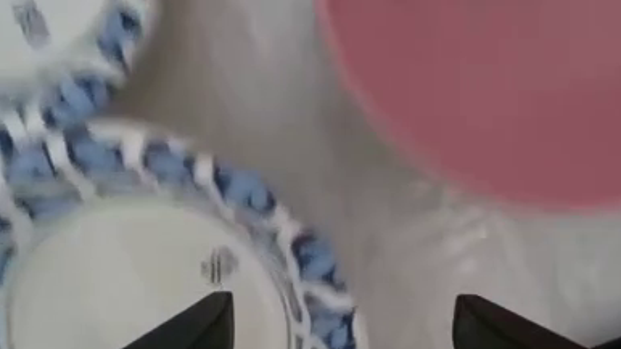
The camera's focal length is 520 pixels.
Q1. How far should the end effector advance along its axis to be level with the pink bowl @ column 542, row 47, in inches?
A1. 5.0 inches

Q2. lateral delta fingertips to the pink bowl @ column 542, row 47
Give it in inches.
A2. 3.5 inches right

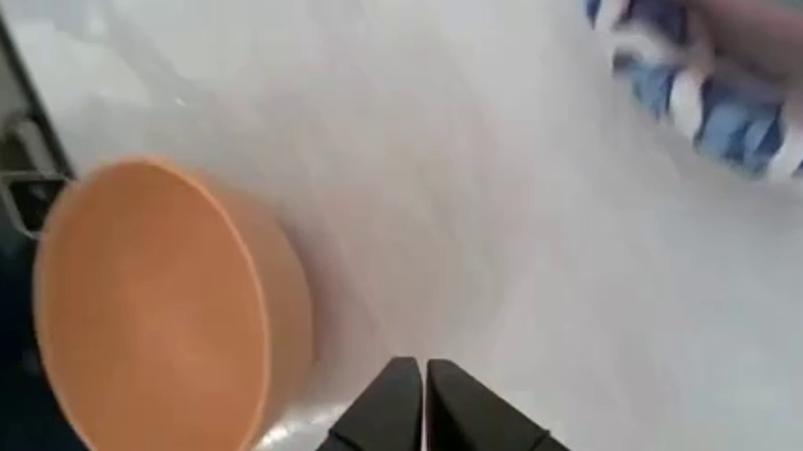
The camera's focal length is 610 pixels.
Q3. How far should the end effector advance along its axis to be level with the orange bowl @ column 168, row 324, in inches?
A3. 8.4 inches

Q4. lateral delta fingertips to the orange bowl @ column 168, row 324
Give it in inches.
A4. 4.6 inches left

